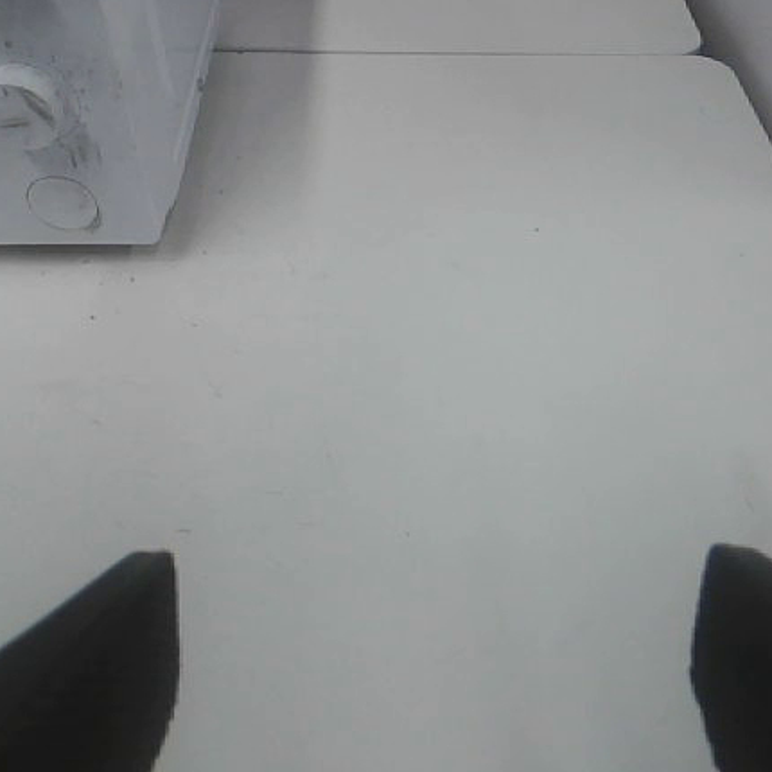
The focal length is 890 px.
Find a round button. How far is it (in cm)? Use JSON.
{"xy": [61, 200], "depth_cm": 48.5}
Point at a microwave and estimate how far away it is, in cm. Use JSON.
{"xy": [33, 108], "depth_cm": 42.5}
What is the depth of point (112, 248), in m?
0.53
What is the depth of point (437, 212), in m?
0.56
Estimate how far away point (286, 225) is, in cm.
55.1
